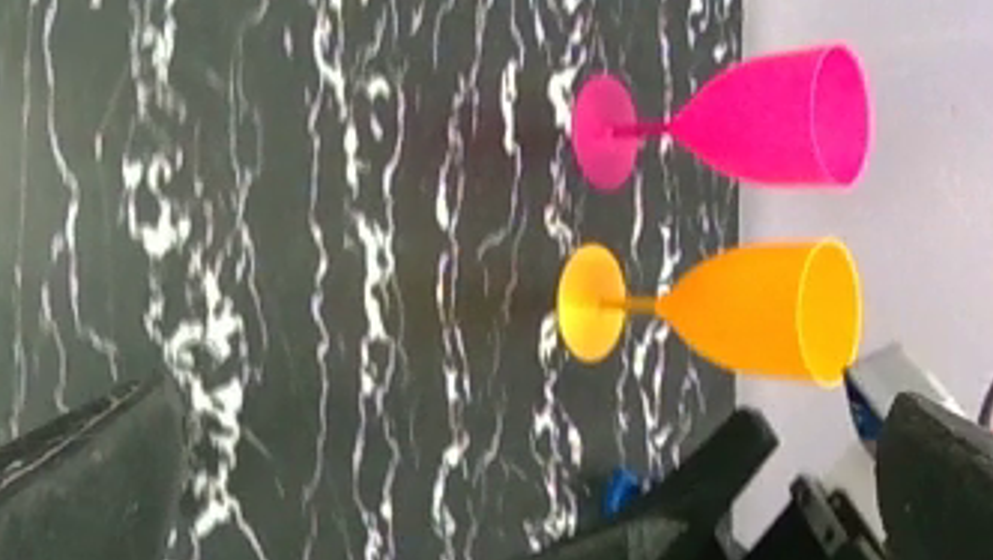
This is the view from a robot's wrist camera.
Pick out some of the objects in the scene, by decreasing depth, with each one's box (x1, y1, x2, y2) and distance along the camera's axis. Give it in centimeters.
1. pink plastic goblet: [571, 45, 870, 192]; 65.1 cm
2. orange plastic goblet: [556, 240, 861, 383]; 64.9 cm

